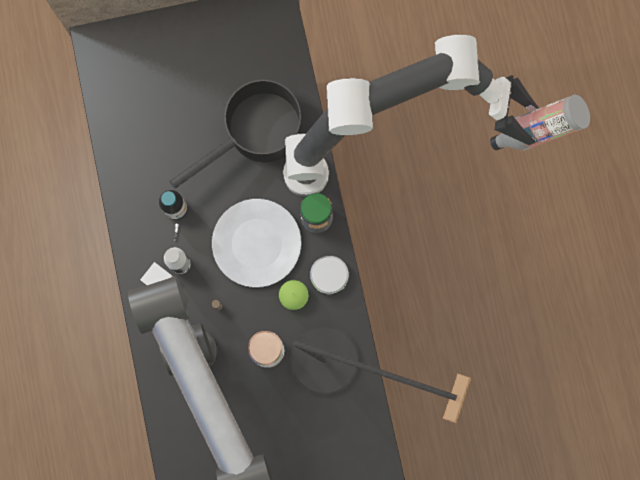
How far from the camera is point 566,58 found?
3.661m

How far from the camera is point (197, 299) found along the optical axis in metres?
2.612

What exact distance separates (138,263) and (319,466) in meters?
0.608

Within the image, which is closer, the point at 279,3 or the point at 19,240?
the point at 279,3

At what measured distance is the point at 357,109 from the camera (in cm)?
205.2

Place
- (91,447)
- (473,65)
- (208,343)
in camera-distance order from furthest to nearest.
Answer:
(91,447) → (208,343) → (473,65)

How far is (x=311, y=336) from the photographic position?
257.9 cm

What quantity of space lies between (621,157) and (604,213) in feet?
0.611

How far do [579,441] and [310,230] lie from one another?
1.337 m

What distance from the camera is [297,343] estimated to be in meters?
2.298

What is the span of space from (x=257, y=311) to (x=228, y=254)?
0.144 m

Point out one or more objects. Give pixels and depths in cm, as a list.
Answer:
- can [266,349]: 248.4 cm

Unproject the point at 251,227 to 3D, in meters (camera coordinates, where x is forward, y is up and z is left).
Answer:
(2.631, 0.028, 0.155)

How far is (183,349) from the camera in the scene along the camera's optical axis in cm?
221.2

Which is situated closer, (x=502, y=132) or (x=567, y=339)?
(x=502, y=132)

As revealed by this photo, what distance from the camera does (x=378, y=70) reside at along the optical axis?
366.0 cm

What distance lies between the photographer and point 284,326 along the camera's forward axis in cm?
260.1

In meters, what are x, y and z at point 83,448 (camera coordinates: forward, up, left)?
(3.491, -0.626, 0.710)
